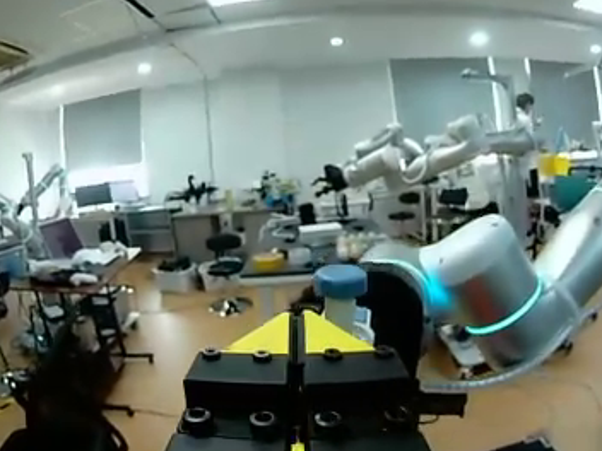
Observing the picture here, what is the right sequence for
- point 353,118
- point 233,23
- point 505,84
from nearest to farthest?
point 505,84
point 233,23
point 353,118

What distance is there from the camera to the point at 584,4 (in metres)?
2.430

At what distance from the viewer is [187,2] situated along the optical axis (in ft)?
8.366

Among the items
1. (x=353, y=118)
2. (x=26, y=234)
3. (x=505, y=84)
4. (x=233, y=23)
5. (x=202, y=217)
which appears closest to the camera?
(x=505, y=84)

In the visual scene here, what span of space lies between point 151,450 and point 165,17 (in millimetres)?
3318

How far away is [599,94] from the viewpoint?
4.423 metres

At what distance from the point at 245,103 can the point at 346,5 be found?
79.90 inches

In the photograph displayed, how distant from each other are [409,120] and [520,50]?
6.747ft

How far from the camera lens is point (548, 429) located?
3.660ft

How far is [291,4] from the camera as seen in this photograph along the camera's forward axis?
2899 millimetres

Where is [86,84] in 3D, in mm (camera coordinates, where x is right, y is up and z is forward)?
(-2823, 1767, 3885)

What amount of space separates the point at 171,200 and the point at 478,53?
467.2 centimetres

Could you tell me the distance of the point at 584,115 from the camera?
451.7cm

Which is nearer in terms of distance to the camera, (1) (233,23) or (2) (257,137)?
(1) (233,23)

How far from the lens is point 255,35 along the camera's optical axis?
3316 millimetres

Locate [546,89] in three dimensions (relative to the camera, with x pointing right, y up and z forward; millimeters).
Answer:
(3957, 2030, 4537)

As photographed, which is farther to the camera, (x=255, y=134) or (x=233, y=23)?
(x=255, y=134)

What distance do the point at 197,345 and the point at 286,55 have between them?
350.4 cm

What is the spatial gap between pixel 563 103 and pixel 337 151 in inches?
154.10

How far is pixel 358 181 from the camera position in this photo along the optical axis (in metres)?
1.490

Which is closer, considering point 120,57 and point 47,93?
point 120,57

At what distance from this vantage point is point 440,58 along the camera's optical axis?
459.2cm

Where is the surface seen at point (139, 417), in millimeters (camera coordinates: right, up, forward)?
(-807, -1013, 1544)
